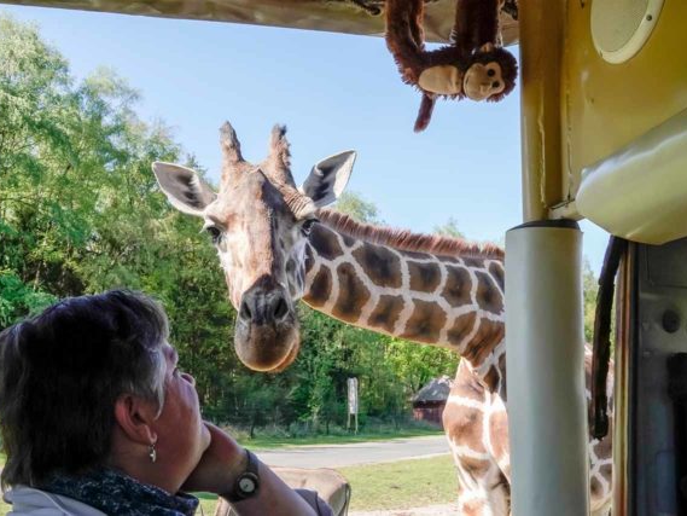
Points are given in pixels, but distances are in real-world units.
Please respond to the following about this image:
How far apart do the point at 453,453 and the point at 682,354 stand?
1.87 metres

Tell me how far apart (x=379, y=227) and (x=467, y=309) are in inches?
19.6

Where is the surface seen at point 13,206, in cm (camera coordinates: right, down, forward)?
(-601, -95, 1366)

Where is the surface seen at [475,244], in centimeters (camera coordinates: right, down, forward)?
(53, -5, 304)

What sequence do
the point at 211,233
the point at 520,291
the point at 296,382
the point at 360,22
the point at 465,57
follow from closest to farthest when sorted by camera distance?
the point at 520,291
the point at 465,57
the point at 360,22
the point at 211,233
the point at 296,382

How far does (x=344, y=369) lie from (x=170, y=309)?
5.24 metres

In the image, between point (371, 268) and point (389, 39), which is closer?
point (389, 39)

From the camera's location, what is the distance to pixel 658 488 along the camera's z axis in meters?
0.93

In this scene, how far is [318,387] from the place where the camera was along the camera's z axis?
16.8 m

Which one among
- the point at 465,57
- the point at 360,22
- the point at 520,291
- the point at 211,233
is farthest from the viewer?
the point at 211,233

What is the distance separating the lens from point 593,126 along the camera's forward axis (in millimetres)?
881

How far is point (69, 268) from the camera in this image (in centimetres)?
1379

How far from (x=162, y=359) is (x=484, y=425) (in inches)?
75.9

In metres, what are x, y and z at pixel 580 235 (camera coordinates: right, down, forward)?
(0.29, -0.03, 0.93)

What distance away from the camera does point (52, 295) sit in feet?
42.2

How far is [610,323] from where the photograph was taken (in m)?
0.95

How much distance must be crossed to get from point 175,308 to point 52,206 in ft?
9.51

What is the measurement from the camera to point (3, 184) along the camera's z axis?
1333 cm

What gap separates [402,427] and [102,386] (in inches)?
722

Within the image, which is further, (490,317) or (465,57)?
(490,317)

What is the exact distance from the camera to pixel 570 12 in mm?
955

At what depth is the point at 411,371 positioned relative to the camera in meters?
19.9

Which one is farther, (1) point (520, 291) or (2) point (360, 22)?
(2) point (360, 22)
